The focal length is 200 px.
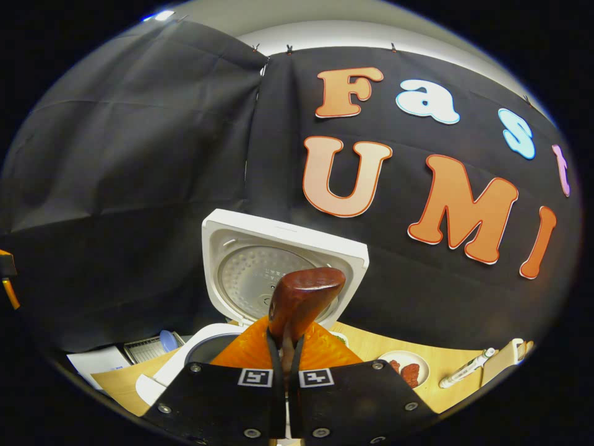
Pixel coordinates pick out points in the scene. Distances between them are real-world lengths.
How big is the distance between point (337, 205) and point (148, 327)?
3.290 feet

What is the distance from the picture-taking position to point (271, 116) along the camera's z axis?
77.8 cm

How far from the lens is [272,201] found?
0.856 metres

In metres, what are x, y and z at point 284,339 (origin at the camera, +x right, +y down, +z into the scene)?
(-0.005, 0.071, 0.090)

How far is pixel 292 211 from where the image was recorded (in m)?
0.823

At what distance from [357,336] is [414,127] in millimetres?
840

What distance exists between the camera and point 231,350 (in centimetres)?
7.6

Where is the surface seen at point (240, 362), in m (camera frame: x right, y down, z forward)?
(-0.025, 0.073, 0.067)

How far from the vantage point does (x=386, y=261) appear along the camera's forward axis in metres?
0.624

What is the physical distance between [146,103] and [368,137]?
76.5 cm

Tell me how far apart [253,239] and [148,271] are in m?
0.589

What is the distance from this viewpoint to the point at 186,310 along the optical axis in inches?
29.21

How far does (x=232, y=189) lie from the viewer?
0.826 metres

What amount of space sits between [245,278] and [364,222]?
1.647 feet

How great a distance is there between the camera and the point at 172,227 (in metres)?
0.612

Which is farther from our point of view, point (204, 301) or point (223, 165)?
point (204, 301)

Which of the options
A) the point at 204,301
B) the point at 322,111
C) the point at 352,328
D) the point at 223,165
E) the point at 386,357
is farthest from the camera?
the point at 204,301

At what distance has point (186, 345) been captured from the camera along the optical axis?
0.239 meters

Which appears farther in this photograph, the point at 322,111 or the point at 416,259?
the point at 322,111

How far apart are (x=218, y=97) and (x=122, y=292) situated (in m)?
0.927

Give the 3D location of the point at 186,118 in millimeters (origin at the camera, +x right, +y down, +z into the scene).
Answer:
(-382, -430, 525)

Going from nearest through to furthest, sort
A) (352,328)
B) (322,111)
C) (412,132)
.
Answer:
(412,132) → (352,328) → (322,111)

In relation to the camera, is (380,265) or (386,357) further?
(380,265)
